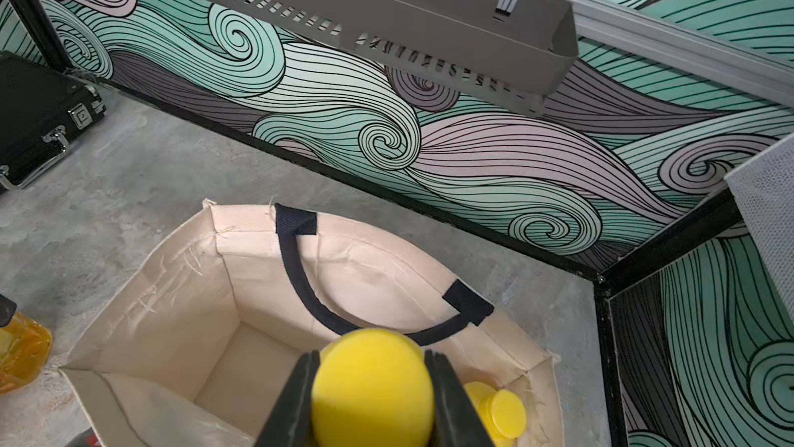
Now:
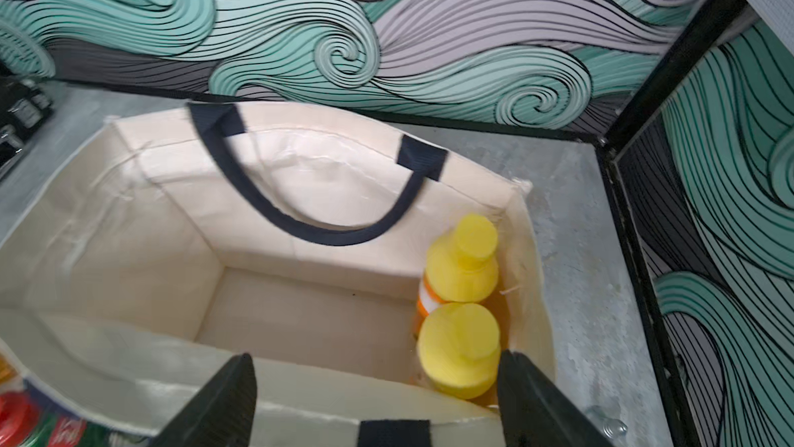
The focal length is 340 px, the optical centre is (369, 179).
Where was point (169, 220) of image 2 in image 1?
[214, 283]
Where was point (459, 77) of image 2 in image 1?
[485, 190]
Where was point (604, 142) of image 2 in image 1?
[602, 280]
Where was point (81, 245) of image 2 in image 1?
[150, 310]
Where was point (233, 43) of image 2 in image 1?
[288, 103]
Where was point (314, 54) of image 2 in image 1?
[359, 133]
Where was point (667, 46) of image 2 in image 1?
[675, 220]
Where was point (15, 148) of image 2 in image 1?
[62, 147]
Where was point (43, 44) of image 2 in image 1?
[110, 52]
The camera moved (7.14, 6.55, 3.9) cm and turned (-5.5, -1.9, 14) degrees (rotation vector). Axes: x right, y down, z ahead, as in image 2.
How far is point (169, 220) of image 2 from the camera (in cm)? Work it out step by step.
In image 1: (214, 283)
Lens distortion: small
With the camera's turn undone = (214, 283) rotated by (5.5, 1.9, -14) degrees = (256, 279)
Disparity in x = 256 - 169 = 87 px
Pixels from centre = 256 - 369 = -113 px
Depth = (focal length × move right - pixels from centre × move ahead) / disparity = (340 × 7.14 - (-113) × 3.9) / 87 = (2427.6 - (-440.7)) / 87 = 2868.3 / 87 = 33.0 cm
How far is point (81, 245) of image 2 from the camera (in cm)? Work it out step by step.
In image 1: (150, 310)
Lens distortion: small, but non-square pixels can throw off triangulation
Depth ≈ 25.3 cm
